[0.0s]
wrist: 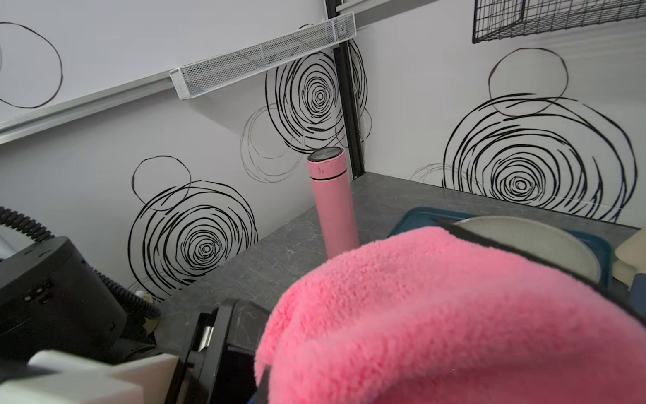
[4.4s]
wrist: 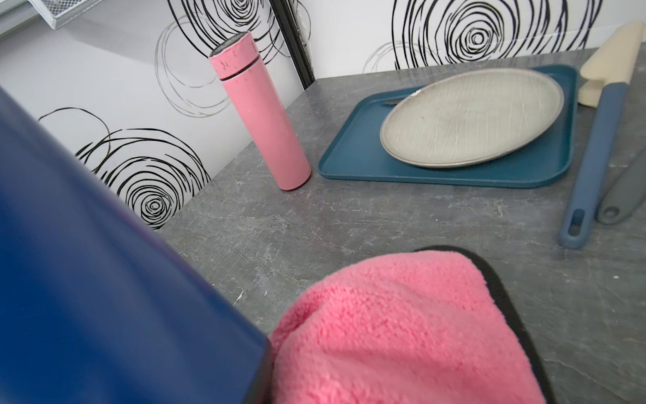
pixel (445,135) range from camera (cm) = 41
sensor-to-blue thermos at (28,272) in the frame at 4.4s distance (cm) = 5
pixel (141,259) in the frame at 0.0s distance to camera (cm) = 58
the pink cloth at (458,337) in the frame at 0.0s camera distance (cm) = 6
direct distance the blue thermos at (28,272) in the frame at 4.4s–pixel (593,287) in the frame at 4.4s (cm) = 33
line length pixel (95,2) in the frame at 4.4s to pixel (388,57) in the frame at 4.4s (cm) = 58
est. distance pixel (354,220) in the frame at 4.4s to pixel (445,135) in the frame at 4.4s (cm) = 17
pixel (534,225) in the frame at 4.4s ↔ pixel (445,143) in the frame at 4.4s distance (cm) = 15
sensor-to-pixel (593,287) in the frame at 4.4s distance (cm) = 24
